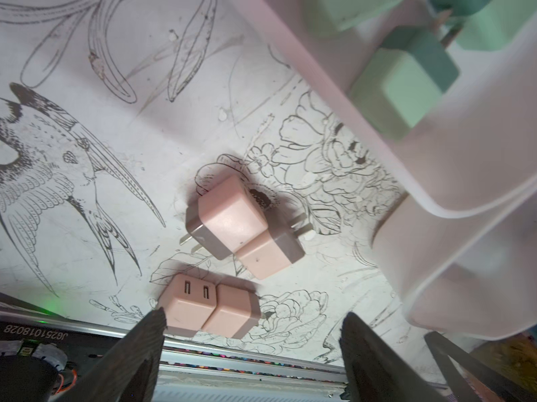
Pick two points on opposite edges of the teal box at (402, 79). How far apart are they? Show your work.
Actual size ≈ 4.5 cm
Edges: (374, 53), (431, 107)
Size in the image = √((431 − 374)² + (107 − 53)²) = 79 px
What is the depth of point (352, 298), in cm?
28.3
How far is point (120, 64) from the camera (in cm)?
11.8
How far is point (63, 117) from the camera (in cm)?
12.4
